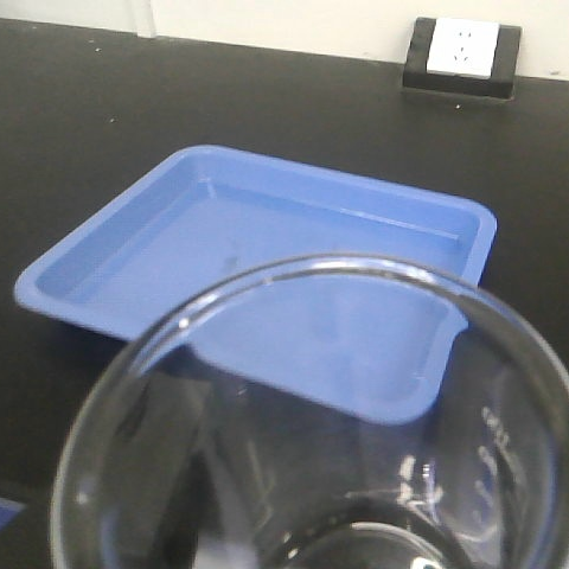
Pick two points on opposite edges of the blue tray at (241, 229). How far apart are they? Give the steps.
Real size ~ 35.7 cm
Opposite edges: (31, 264), (450, 196)
Size in the image = sqrt((450 - 31)**2 + (264 - 196)**2) = 424 px
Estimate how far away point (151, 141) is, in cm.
68.0
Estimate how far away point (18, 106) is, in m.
0.744
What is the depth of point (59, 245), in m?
0.479
